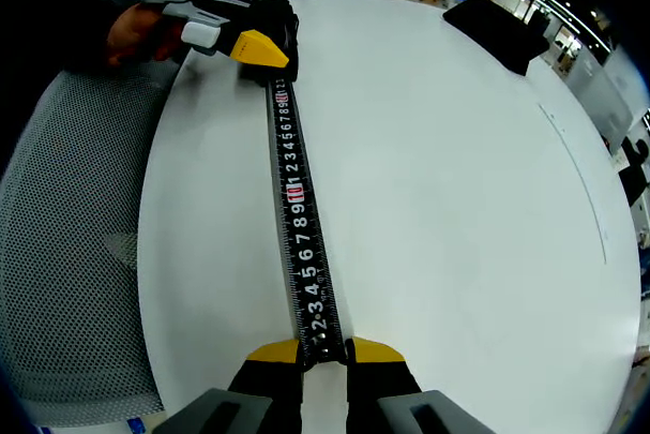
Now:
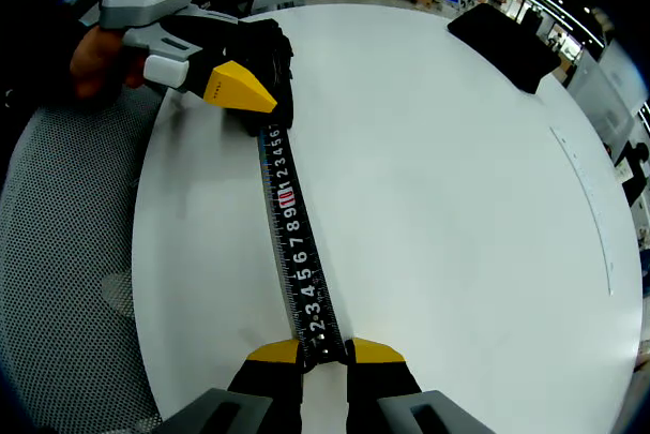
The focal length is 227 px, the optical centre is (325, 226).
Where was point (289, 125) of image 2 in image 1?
[294, 79]
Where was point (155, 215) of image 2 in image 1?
[171, 147]
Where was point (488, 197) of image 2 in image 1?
[470, 139]
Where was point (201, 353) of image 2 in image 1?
[197, 260]
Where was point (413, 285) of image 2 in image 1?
[401, 196]
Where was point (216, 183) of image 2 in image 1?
[229, 118]
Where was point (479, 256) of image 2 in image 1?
[463, 182]
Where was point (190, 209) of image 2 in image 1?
[203, 139]
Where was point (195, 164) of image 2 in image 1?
[211, 107]
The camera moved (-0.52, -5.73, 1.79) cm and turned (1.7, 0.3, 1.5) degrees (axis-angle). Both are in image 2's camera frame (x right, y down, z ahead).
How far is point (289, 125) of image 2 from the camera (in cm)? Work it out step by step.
Same point in image 1: (294, 79)
Lens distortion: too large to triangulate
Estimated depth ≈ 17.4 cm
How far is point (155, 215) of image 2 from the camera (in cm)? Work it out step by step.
Same point in image 1: (171, 147)
Lens distortion: too large to triangulate
Estimated depth ≈ 15.5 cm
